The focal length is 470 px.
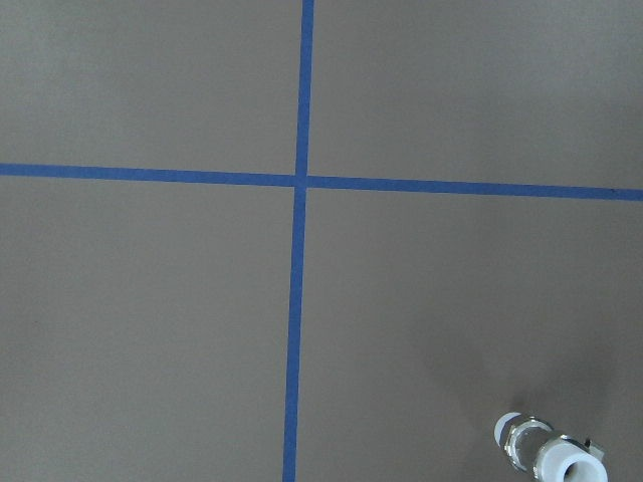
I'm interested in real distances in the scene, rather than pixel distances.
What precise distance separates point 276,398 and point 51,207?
0.244 m

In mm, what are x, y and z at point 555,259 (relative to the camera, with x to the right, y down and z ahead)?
(199, 14, 398)

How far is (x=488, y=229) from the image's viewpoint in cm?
39.8

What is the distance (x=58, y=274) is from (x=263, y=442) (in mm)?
217

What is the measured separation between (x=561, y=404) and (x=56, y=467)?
415 mm

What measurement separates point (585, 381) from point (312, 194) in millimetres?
278

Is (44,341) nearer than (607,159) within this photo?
Yes

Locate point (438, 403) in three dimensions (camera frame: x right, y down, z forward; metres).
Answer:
(0.097, 0.133, 0.386)

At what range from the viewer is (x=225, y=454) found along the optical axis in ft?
1.235

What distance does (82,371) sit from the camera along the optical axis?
14.85 inches

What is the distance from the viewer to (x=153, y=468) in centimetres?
37.4

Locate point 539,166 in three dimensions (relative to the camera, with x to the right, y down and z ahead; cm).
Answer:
(18.8, -6.7, 40.3)

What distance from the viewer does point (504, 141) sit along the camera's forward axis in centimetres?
40.4

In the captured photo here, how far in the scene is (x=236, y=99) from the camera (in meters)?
0.398

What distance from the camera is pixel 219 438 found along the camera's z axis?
0.377 meters

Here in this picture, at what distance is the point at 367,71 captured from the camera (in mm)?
404

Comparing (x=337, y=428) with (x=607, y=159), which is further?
(x=607, y=159)

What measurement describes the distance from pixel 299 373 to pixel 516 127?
281 mm

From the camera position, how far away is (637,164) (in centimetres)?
40.6

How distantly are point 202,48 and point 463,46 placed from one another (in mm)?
227
